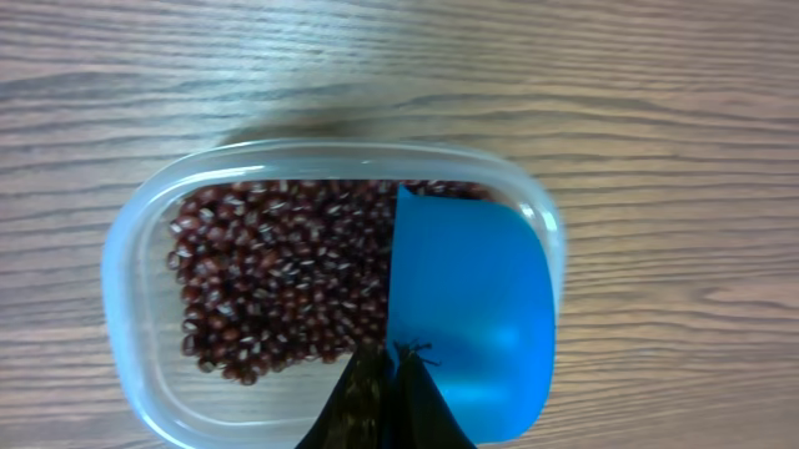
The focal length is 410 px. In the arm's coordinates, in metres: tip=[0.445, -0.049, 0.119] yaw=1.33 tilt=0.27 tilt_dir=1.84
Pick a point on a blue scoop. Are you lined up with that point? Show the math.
Blue scoop: pixel (481, 311)
Where the gripper would land: (350, 245)
Error right in the image ≈ 0.026 m
Error up in the image ≈ 0.005 m (as if seen from straight overhead; perspective puts the point's pixel below the landing spot)
Image right, in the arm's axes = (cos(yaw), sin(yaw)) = (cos(1.33), sin(1.33)) = (0.238, 0.971)
Image up, in the arm's axes = (-sin(yaw), cos(yaw)) = (-0.971, 0.238)
Move = error right × image right + error up × image up = 0.026 × (0.238, 0.971) + 0.005 × (-0.971, 0.238) = (0.001, 0.026) m
Target = tip + move = (0.445, -0.049) + (0.001, 0.026) = (0.446, -0.023) m
Length of the move = √(0.001² + 0.026²) = 0.026 m
Lined up (within 0.02 m)? 0.026 ≥ 0.02, so no
